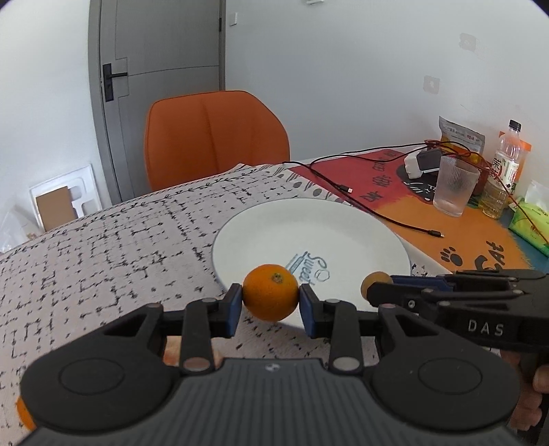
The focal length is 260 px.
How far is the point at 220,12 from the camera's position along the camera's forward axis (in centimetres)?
120.7

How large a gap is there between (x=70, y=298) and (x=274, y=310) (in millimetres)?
248

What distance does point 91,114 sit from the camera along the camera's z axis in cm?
109.8

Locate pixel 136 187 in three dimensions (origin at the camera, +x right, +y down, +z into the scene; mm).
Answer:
(-879, -271, 1476)

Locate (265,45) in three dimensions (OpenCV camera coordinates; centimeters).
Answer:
(-3.5, -95.9, 108.8)

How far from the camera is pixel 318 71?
91.6cm

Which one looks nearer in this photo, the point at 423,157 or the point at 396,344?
the point at 396,344

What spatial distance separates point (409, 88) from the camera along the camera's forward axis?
25.46 inches

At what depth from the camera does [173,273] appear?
265 mm

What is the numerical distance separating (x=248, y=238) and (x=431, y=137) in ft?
2.340

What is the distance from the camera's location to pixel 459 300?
10.8cm

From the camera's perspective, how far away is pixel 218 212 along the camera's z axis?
373 millimetres

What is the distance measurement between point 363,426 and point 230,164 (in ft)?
2.630

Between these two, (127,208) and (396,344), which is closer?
(396,344)

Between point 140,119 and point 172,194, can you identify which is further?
point 140,119

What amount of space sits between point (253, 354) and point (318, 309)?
0.116 metres

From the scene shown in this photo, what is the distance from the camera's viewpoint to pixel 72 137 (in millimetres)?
1081

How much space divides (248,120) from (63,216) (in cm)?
128.9

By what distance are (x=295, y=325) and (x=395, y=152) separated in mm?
740

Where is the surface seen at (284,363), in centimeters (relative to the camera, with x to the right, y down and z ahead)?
(0.3, 3.5, 6.0)

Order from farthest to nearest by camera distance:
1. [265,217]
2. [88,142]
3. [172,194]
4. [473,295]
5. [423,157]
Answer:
[88,142], [423,157], [172,194], [265,217], [473,295]

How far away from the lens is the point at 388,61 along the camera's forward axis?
658 mm

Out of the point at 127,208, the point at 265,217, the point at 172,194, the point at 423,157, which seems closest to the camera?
the point at 265,217
